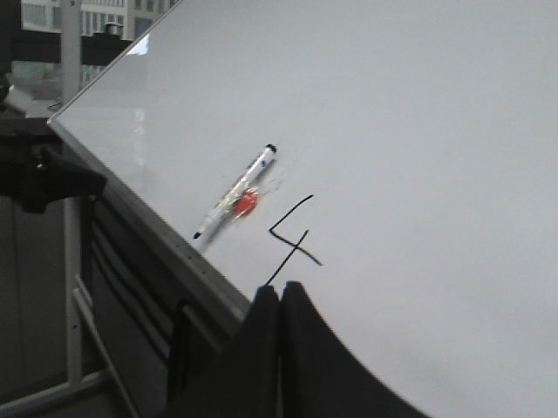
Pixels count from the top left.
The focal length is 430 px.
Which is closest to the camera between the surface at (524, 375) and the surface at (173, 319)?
surface at (524, 375)
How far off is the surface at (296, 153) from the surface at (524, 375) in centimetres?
29.4
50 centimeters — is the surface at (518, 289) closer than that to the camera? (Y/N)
Y.
